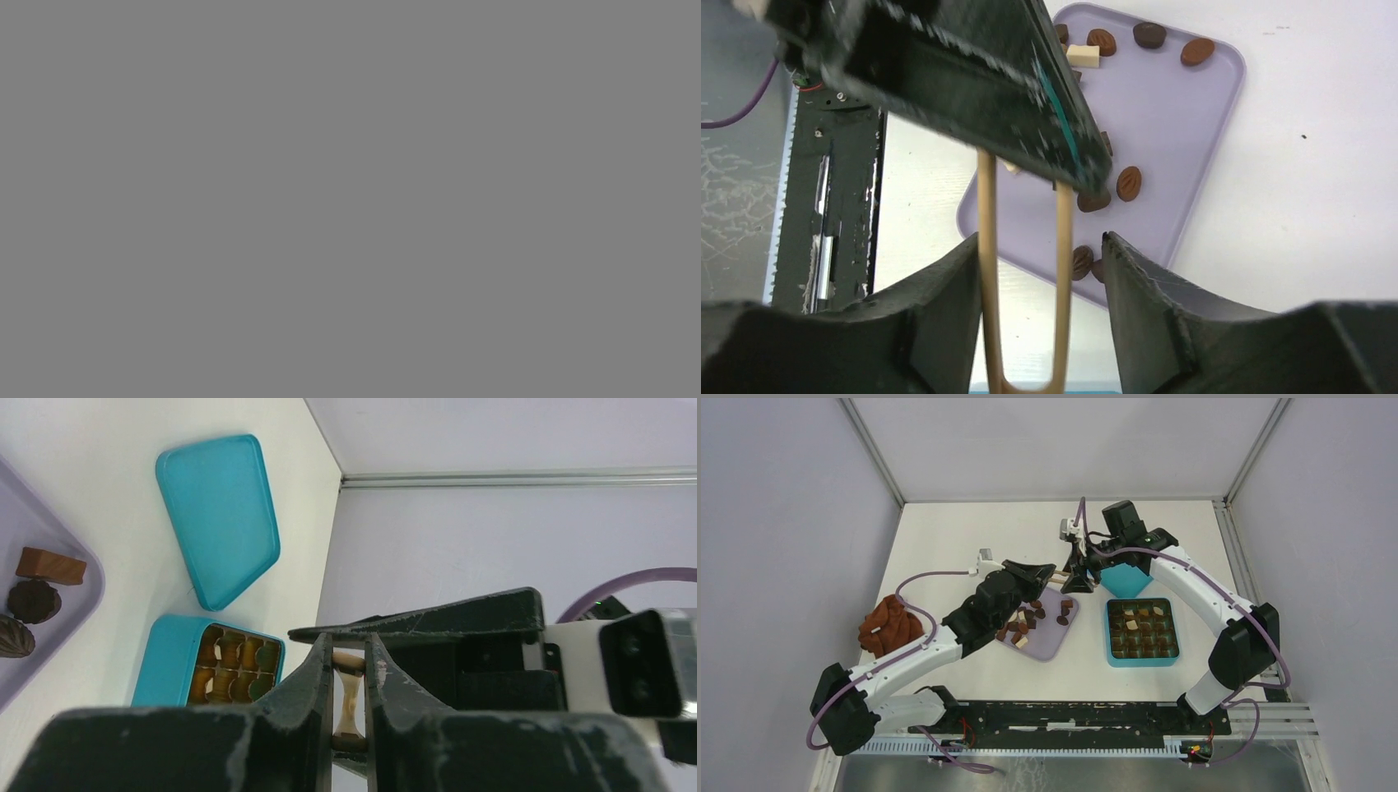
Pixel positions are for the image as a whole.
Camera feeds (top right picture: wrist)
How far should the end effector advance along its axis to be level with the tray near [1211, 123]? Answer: 212 millimetres
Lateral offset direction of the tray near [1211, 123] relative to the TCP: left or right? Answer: right
